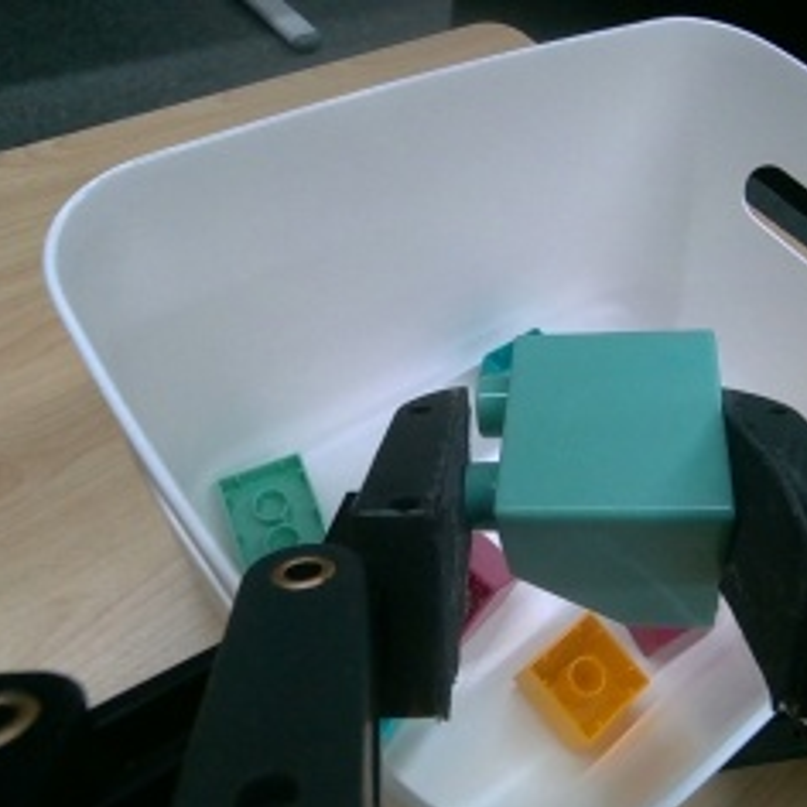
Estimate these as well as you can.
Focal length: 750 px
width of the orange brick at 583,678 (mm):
35
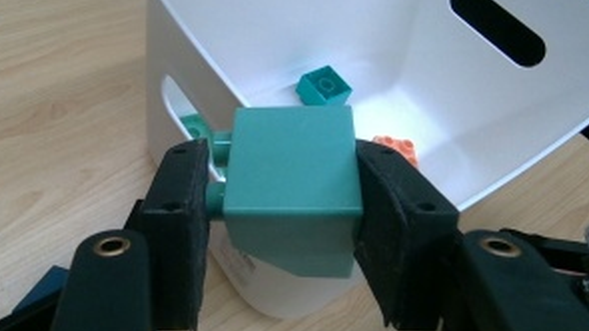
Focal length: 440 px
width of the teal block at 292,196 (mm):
29
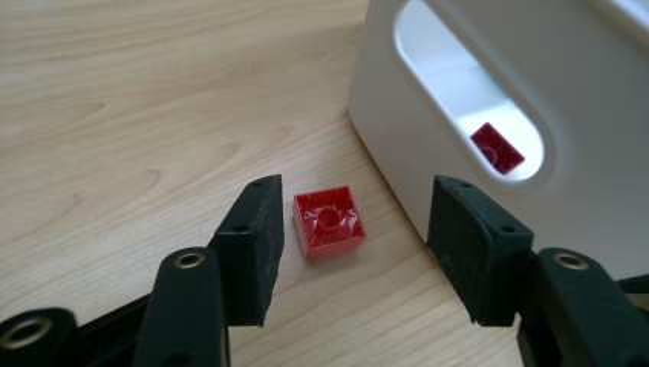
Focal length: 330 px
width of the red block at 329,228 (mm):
34
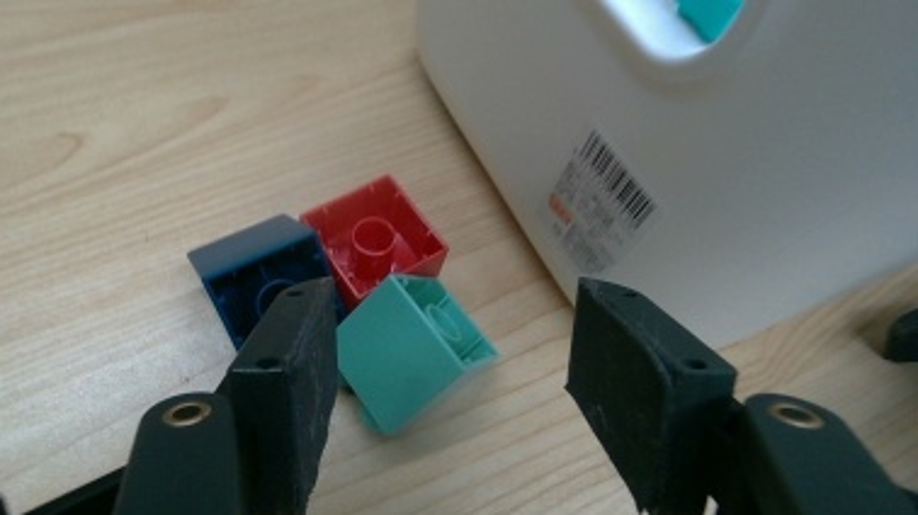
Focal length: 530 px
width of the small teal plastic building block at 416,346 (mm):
38
